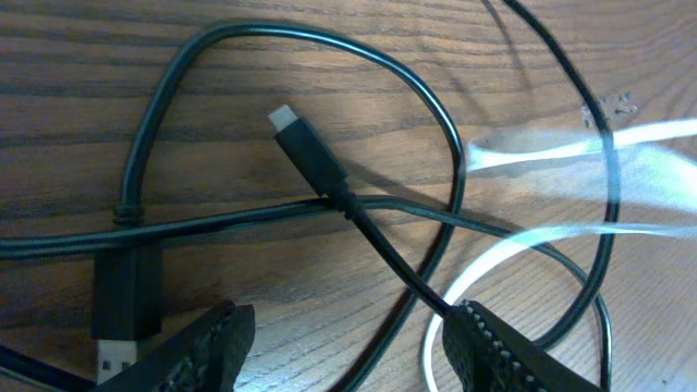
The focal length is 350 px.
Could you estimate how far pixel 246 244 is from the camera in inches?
4.28

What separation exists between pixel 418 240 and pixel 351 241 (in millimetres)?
33

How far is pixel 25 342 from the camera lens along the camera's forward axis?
0.081 metres

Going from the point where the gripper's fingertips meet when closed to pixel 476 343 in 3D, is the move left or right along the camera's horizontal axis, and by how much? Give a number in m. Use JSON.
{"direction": "right", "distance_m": 0.031}

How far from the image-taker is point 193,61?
0.340 feet

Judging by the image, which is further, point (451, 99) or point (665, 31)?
point (665, 31)

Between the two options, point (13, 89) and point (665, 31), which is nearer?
point (13, 89)

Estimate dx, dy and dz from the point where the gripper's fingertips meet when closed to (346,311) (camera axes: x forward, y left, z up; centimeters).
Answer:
(3.1, 0.1, -0.7)

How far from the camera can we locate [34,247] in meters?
0.079

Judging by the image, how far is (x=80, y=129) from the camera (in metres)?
0.089

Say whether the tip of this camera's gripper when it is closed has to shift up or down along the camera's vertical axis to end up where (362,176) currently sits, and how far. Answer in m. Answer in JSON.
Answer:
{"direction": "up", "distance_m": 0.041}

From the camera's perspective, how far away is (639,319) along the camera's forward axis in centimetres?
24.9

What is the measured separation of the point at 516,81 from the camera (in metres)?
0.187

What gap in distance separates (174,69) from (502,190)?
0.150 metres

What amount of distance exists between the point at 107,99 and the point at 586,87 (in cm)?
25.6

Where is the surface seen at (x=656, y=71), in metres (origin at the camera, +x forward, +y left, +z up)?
(0.292, -0.255, 0.105)

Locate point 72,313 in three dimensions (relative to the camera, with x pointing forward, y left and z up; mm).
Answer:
(86, 68, -28)

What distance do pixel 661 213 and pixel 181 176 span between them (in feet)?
1.141

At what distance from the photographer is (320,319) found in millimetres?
120

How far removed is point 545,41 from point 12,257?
0.818ft

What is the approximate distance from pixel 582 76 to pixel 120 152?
256 millimetres

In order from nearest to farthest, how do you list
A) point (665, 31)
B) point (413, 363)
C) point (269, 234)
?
point (269, 234) → point (413, 363) → point (665, 31)

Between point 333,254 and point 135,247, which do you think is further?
point 333,254

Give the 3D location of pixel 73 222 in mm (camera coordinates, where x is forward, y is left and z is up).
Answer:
(87, 69, -6)

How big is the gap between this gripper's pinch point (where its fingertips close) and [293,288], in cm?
2.8

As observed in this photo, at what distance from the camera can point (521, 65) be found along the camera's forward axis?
0.190 m

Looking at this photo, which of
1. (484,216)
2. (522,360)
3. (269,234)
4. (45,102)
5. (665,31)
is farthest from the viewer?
(665,31)
